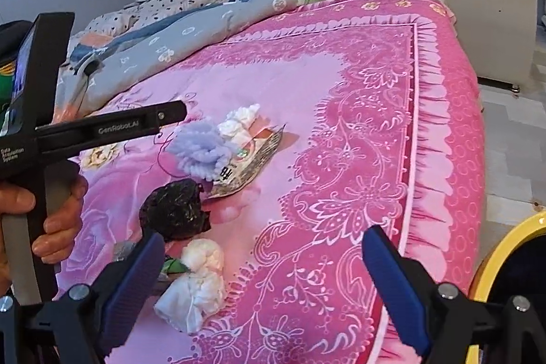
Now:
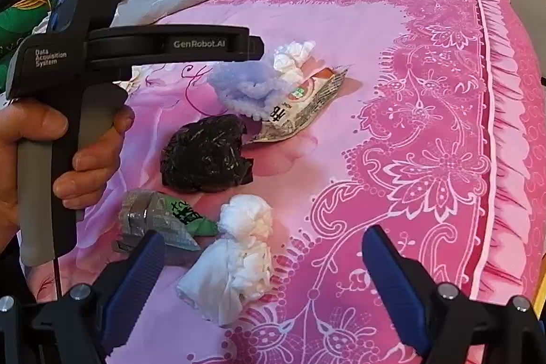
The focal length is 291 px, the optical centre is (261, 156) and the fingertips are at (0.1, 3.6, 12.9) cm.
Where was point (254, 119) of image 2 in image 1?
[207, 180]
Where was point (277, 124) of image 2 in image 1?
[225, 182]
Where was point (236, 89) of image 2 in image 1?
[191, 157]
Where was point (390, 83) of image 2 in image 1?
[322, 132]
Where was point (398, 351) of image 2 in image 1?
[322, 345]
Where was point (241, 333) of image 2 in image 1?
[204, 338]
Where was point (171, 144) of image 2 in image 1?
[145, 205]
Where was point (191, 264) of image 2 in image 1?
[164, 290]
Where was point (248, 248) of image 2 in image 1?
[203, 277]
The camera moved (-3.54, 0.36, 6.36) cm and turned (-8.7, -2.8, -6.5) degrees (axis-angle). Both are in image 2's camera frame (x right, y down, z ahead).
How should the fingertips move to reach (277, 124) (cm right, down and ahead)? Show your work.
In image 1: (225, 182)
Lens distortion: small
Without the rotation = (225, 182) rotated by (8.7, 2.8, 6.5) degrees = (239, 134)
Shift in x = 239 - 277 = -38 px
Pixels from centre = 239 - 261 = -22 px
Depth = (focal length * move right - pixels from centre * move ahead) / shift = (291 * (-3.54) - (-22) * 6.36) / (-38) = (-1030.14 - (-139.92)) / (-38) = -890.22 / (-38) = 23.4 cm
Right of the camera = (x - centre x) * depth / focal length = (277 - 261) * 23.4 / 291 = 1.3 cm
Down from the camera = (y - centre y) * depth / focal length = (124 - 156) * 23.4 / 291 = -2.6 cm
From the fingertips = (right, down, depth) - fingertips = (1.3, -2.6, 23.4) - (0.1, 3.6, 12.9) = (1.2, -6.2, 10.5) cm
If I closed now, would that point be between the fingertips? no
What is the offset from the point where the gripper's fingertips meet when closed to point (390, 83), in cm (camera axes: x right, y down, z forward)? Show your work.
In image 1: (322, 132)
Lens distortion: too large to triangulate
Depth: about 26.6 cm
Right of the camera: about 13.0 cm
Down from the camera: about -7.4 cm
From the fingertips = (right, down, depth) - fingertips = (13.0, -7.4, 26.6) - (0.1, 3.6, 12.9) = (12.9, -11.0, 13.7) cm
If I closed now, would that point be between the fingertips? no
